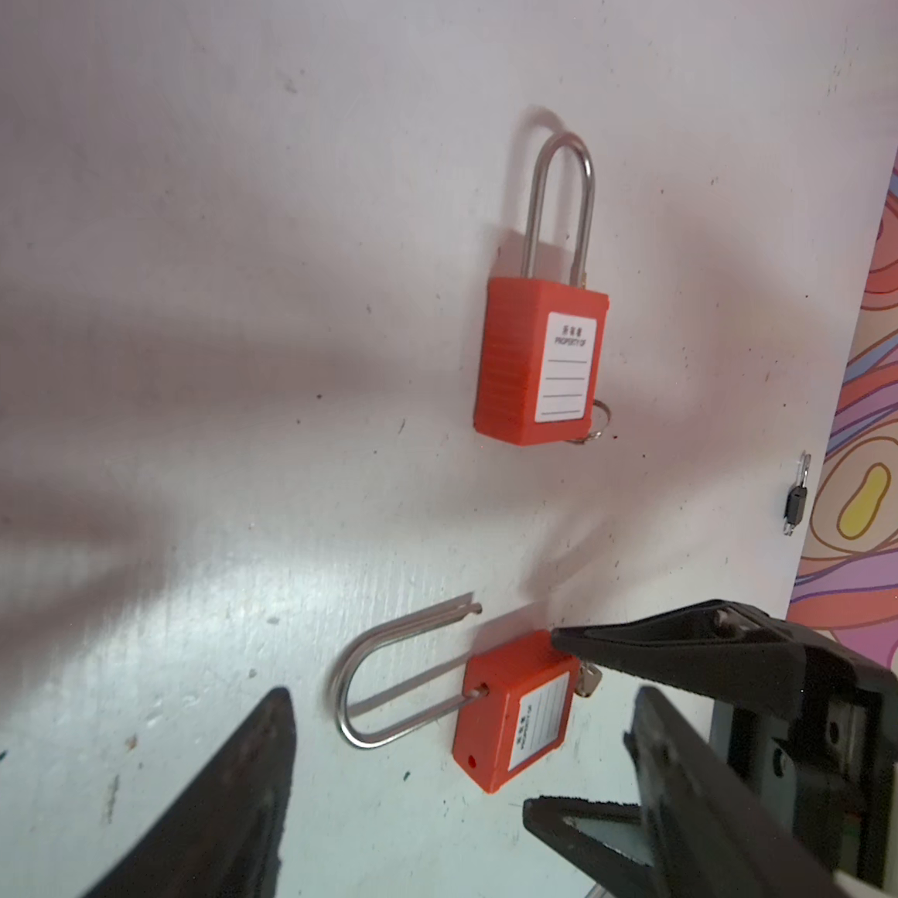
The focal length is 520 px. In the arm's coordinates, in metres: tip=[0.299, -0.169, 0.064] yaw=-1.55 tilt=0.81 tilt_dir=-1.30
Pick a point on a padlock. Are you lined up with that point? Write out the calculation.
Padlock: at (544, 319)
Spot straight below the gripper: (301, 595)
Error right in the picture ≈ 0.068 m
Error up in the picture ≈ 0.062 m
Picture right, in the arm's axes = (cos(yaw), sin(yaw)) = (cos(-1.55), sin(-1.55)) = (0.021, -1.000)
Picture up, in the arm's axes = (-sin(yaw), cos(yaw)) = (1.000, 0.021)
Move = error right · picture right + error up · picture up = 0.068 · (0.021, -1.000) + 0.062 · (1.000, 0.021) = (0.063, -0.067) m
Goal = tip + move = (0.299, -0.169) + (0.063, -0.067) = (0.362, -0.236) m
Length of the move = √(0.063² + (-0.067)²) = 0.092 m
Lined up (within 0.02 m)? 0.092 ≥ 0.02, so no
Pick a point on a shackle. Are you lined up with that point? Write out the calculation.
Shackle: at (564, 138)
Spot straight below the gripper: (301, 595)
Error right in the picture ≈ 0.100 m
Error up in the picture ≈ 0.111 m
Picture right, in the arm's axes = (cos(yaw), sin(yaw)) = (cos(-1.55), sin(-1.55)) = (0.021, -1.000)
Picture up, in the arm's axes = (-sin(yaw), cos(yaw)) = (1.000, 0.021)
Move = error right · picture right + error up · picture up = 0.100 · (0.021, -1.000) + 0.111 · (1.000, 0.021) = (0.113, -0.098) m
Goal = tip + move = (0.299, -0.169) + (0.113, -0.098) = (0.412, -0.267) m
Length of the move = √(0.113² + (-0.098)²) = 0.150 m
Lined up (within 0.02 m)? 0.150 ≥ 0.02, so no
